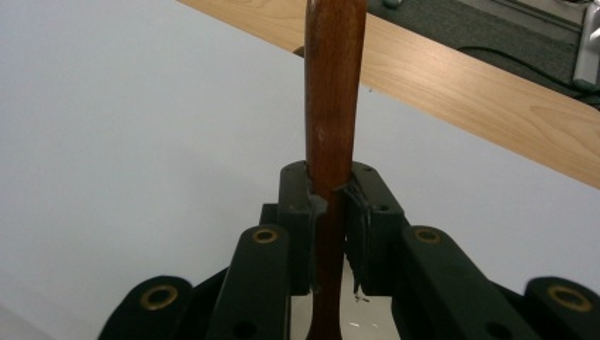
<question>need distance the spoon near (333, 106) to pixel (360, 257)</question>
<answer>~0.040 metres</answer>
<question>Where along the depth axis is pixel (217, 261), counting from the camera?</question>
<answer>~0.177 metres</answer>
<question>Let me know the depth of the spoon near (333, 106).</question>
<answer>~0.081 metres</answer>
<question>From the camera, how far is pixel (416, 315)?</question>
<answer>~0.066 metres</answer>
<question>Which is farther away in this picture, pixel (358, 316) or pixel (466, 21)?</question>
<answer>Pixel (466, 21)</answer>
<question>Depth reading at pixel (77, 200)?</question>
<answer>~0.186 metres</answer>
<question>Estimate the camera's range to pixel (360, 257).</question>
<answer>~0.082 metres</answer>
